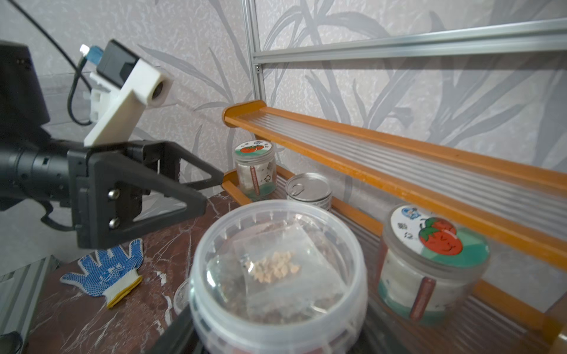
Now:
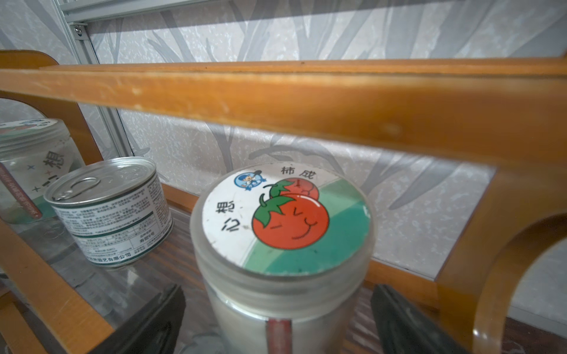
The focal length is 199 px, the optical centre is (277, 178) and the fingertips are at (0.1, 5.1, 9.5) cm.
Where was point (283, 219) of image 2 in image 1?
[436, 240]
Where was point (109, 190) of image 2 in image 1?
[312, 194]
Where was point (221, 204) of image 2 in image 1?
[399, 224]
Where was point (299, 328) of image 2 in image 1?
[439, 287]
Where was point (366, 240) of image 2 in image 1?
[484, 261]
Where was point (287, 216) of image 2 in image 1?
[437, 239]
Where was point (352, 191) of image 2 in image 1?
[477, 235]
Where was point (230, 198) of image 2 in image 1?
[403, 222]
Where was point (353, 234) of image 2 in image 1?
[476, 257]
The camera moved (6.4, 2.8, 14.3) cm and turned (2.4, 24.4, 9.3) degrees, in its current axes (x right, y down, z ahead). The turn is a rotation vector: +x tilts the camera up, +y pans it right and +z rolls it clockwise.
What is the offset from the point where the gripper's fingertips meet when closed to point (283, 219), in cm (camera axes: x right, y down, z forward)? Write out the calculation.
In image 1: (436, 240)
Lens distortion: small
With the camera's turn undone = (436, 240) rotated by (-2.4, -24.4, -9.3) degrees = (335, 220)
Shift in x = 335 - 283 = 52 px
Pixels from centre = 335 - 277 = 58 px
Depth = (focal length * move right - pixels from centre * move ahead) / shift = (199 * 6.4 - 58 * 14.3) / 52 = (1273.6 - 829.4) / 52 = 444.2 / 52 = 8.5 cm
Right of the camera = (x - centre x) * depth / focal length = (283 - 277) * 8.5 / 199 = 0.3 cm
Down from the camera = (y - centre y) * depth / focal length = (219 - 178) * 8.5 / 199 = 1.8 cm
Offset = (right, down, depth) - fingertips = (0.3, 1.8, 8.5) - (0.1, 5.1, 9.5) = (0.2, -3.3, -1.0) cm
Between the fingers? no
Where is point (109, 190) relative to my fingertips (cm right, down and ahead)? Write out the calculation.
In image 1: (312, 194)
Lens distortion: small
With the camera's turn undone = (312, 194) rotated by (-2.4, -24.4, -9.3) degrees = (229, 204)
Shift in x = 229 - 109 = 120 px
Pixels from centre = 229 - 277 = -48 px
Depth = (focal length * move right - pixels from centre * move ahead) / shift = (199 * 6.4 - (-48) * 14.3) / 120 = (1273.6 - (-686.4)) / 120 = 1960 / 120 = 16.3 cm
Right of the camera = (x - centre x) * depth / focal length = (109 - 277) * 16.3 / 199 = -13.8 cm
Down from the camera = (y - centre y) * depth / focal length = (190 - 178) * 16.3 / 199 = 1.0 cm
Offset = (right, down, depth) - fingertips = (-13.8, 1.0, 16.3) - (0.1, 5.1, 9.5) = (-13.9, -4.1, 6.8) cm
Between the fingers? no
